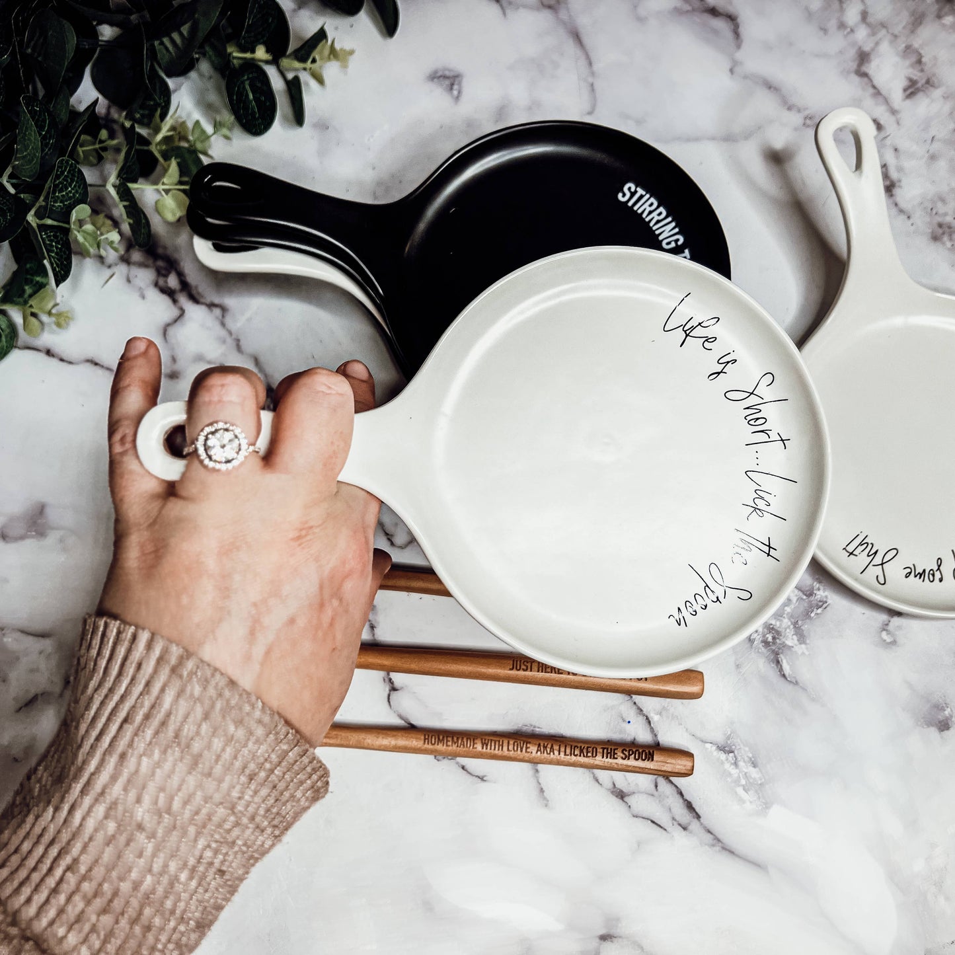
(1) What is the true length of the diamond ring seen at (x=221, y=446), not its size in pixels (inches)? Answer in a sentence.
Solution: The overall length of the diamond ring seen at (x=221, y=446) works out to 0.8 inches.
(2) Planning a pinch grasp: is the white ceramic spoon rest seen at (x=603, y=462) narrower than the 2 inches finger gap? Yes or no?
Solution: No.
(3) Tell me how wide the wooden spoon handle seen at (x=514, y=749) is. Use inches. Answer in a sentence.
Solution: From the image, the width of the wooden spoon handle seen at (x=514, y=749) is estimated at 0.4 inches.
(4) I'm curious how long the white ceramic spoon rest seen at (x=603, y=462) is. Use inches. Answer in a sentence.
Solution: Physically, the white ceramic spoon rest seen at (x=603, y=462) is about 8.6 inches in length.
